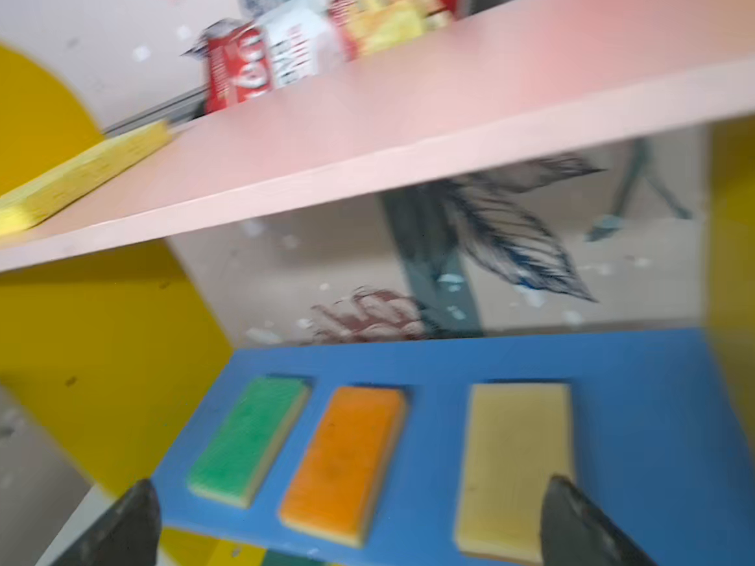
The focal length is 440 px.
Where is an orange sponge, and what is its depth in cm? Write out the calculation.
Location: (334, 491)
Opposite edges: (318, 537), (367, 387)
Size in pixels = sqrt((367 - 318)^2 + (537 - 387)^2) = 158 px
Actual size: about 11.9 cm
Depth = focal length * actual size / size in pixels = 440 * 11.9 / 158 = 33.1 cm
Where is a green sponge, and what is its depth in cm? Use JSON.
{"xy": [239, 456], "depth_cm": 39.2}
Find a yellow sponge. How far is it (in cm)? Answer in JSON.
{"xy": [26, 204], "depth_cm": 24.3}
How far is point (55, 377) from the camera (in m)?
0.370
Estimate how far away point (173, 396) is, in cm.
47.7
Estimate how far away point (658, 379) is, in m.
0.324
